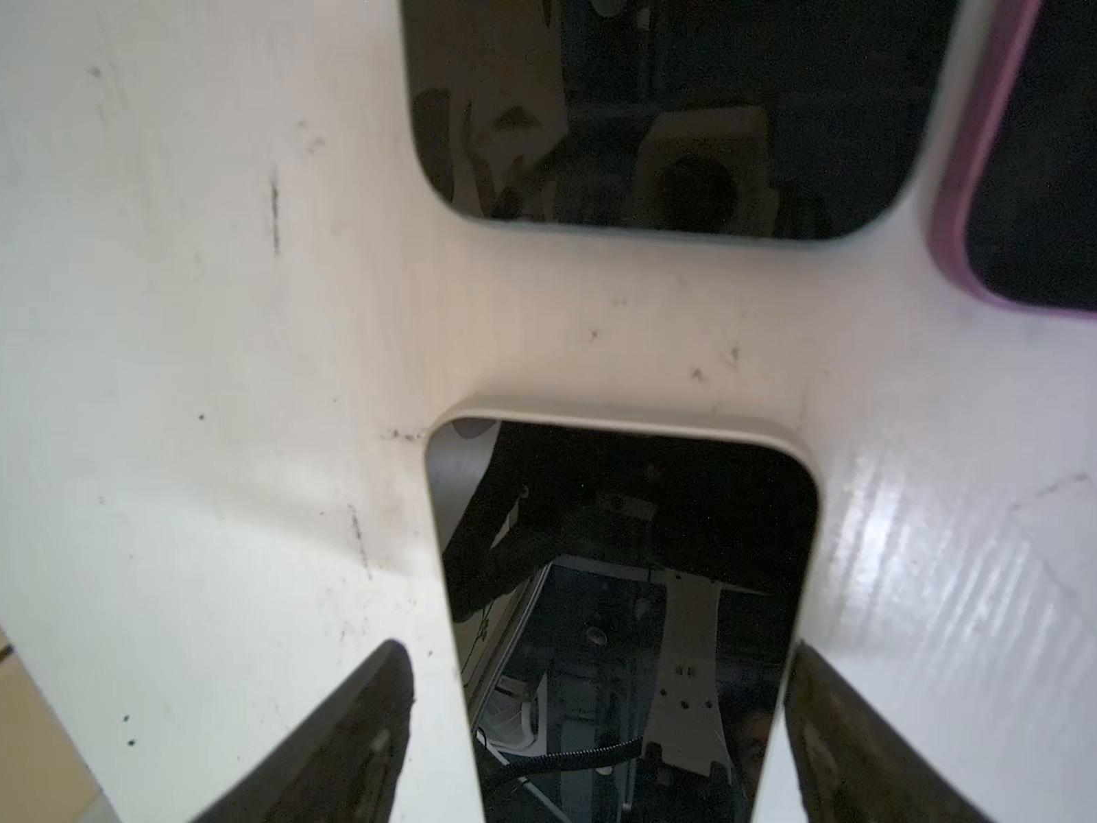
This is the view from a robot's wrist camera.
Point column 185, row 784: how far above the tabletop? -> Point column 185, row 784 is 0.0cm above the tabletop.
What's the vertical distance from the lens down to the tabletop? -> The lens's height over the tabletop is 7.9cm.
